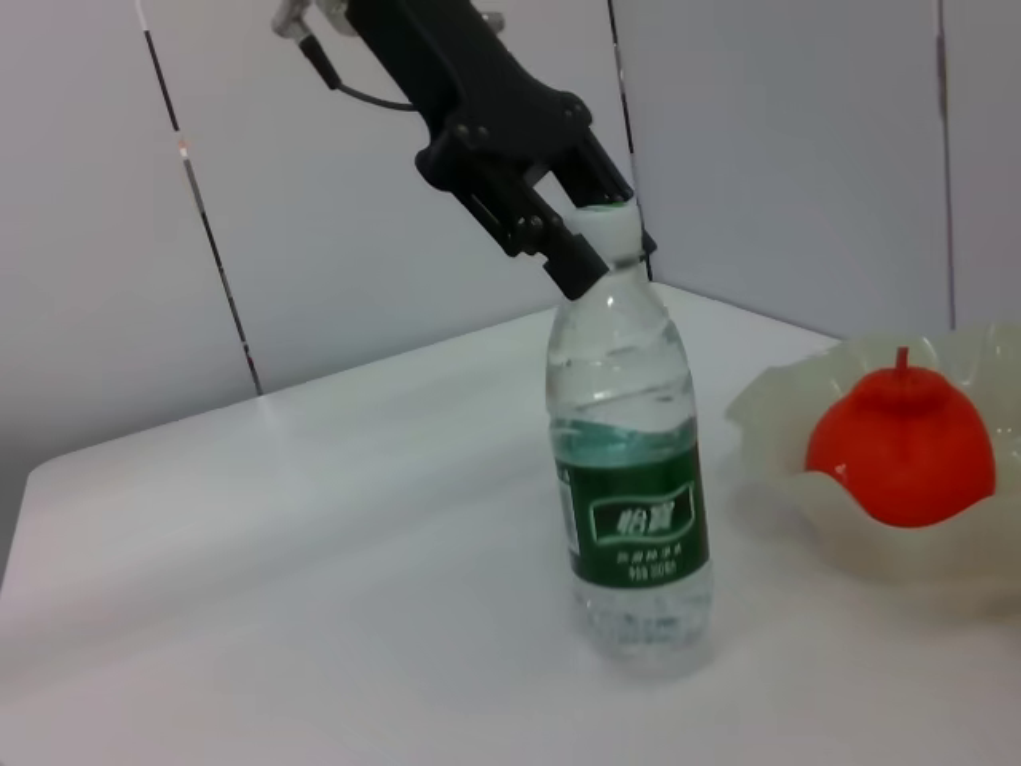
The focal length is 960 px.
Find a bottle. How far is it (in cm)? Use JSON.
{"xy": [618, 375], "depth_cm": 38.0}
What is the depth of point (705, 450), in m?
0.612
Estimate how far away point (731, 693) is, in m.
0.396
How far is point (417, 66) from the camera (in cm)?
37.9
